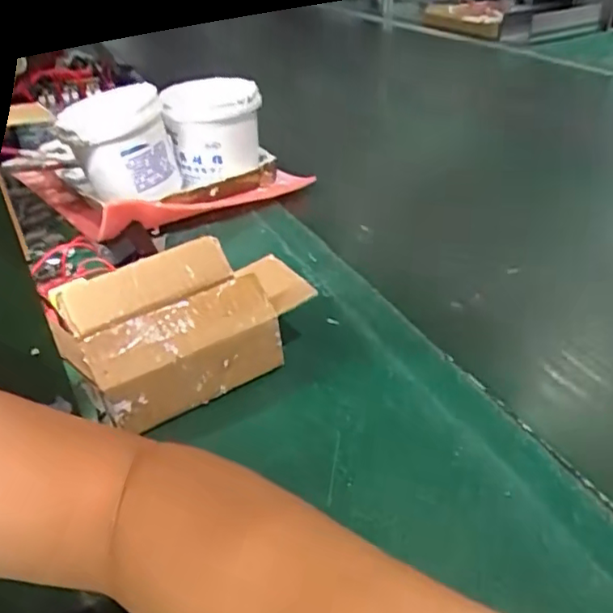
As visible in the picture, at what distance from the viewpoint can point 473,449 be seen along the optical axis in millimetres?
421

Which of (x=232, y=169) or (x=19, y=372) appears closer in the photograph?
(x=19, y=372)

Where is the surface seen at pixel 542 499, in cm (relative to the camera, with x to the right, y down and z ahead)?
(14.8, 12.1, 38.0)

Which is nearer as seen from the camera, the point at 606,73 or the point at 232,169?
the point at 232,169

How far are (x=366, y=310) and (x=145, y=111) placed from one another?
370 millimetres

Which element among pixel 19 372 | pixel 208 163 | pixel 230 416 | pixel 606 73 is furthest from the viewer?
pixel 606 73

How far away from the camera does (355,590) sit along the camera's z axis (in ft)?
0.667

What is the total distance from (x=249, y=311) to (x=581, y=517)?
0.871 ft

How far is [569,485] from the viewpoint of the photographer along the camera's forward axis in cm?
38.6

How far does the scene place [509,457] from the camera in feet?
1.344

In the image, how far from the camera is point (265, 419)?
1.507ft

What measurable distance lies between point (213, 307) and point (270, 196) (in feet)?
1.100

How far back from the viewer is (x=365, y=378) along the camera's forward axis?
48.7 cm

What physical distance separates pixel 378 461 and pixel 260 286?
162mm

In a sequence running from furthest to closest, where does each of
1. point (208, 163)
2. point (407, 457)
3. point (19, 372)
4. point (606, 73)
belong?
1. point (606, 73)
2. point (208, 163)
3. point (407, 457)
4. point (19, 372)

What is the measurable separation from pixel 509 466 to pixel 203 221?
48.0 cm

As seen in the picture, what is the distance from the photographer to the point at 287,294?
1.574 ft

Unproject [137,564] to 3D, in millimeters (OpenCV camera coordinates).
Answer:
(-76, 115, 270)

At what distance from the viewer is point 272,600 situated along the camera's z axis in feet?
0.720

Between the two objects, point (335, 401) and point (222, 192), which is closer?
point (335, 401)

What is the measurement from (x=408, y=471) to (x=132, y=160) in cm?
47.1

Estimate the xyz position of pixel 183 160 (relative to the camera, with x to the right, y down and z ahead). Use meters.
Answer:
(-0.152, -0.181, 0.753)

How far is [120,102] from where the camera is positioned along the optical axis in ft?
2.414
